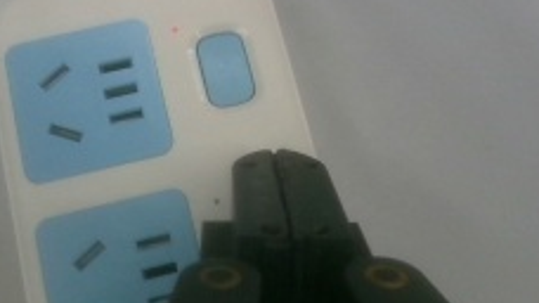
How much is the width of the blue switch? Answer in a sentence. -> The real-world width of the blue switch is close to 1.2 centimeters.
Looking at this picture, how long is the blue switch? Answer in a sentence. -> Measured along its longest side, the blue switch is about 1.7 centimeters.
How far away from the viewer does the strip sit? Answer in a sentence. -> The image puts the strip at a depth of 12.4 centimeters.
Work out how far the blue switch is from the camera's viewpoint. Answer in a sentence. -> The blue switch has a depth from the camera of 12.2 centimeters.
